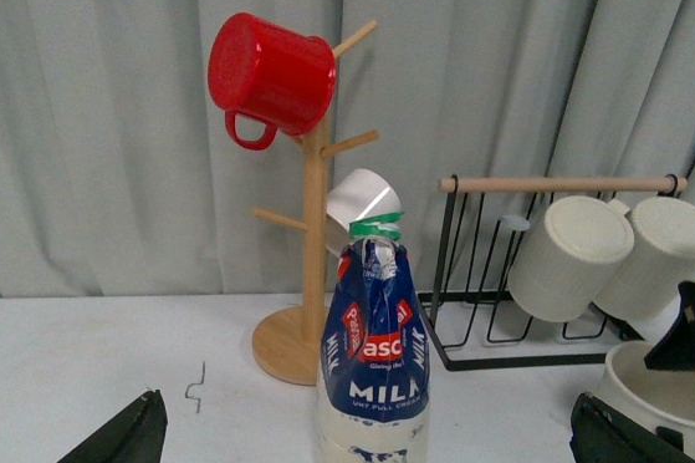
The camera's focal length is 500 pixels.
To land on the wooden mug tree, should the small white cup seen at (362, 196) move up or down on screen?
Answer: down
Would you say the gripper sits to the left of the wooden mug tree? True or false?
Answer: false
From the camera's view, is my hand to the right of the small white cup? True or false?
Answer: false
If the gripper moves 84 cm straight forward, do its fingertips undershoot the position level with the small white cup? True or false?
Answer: false
